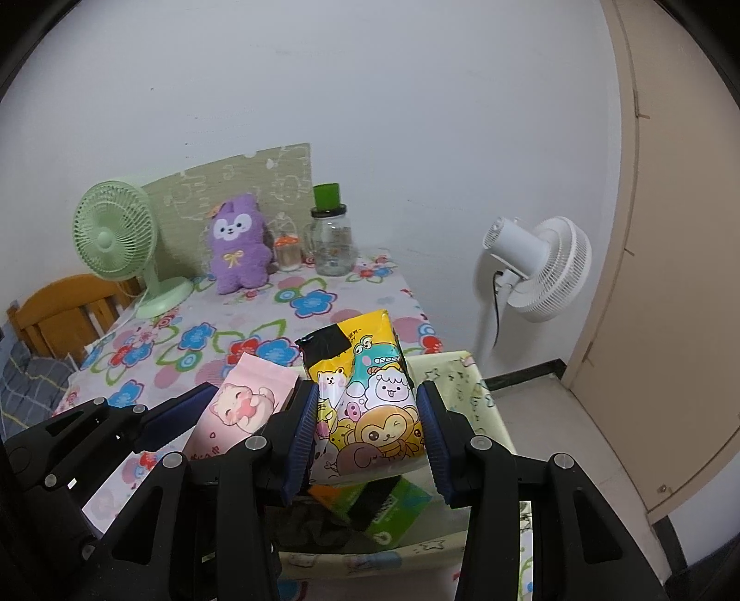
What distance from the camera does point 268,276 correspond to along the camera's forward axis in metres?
0.584

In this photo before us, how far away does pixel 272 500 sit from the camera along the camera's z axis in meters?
0.064

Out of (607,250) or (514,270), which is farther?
(607,250)

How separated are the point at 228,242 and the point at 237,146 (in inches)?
9.25

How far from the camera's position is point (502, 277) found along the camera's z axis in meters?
0.646

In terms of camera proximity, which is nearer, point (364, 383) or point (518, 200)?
point (364, 383)

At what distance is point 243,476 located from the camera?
6.2 centimetres

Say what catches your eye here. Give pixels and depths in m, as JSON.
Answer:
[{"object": "white standing fan", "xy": [541, 268], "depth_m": 0.582}]

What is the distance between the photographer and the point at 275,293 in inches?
21.35

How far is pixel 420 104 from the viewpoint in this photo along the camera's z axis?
1.720 ft

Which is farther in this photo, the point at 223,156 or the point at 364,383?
the point at 223,156

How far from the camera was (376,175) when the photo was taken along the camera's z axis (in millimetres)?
614

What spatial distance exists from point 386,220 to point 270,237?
0.288 m

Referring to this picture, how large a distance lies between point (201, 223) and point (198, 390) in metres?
0.633

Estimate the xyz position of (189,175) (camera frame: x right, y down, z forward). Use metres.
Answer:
(-0.428, -0.340, 0.525)

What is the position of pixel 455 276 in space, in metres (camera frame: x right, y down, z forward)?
(0.255, -0.117, 0.796)

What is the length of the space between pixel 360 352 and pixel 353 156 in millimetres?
600

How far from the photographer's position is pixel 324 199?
1.659ft
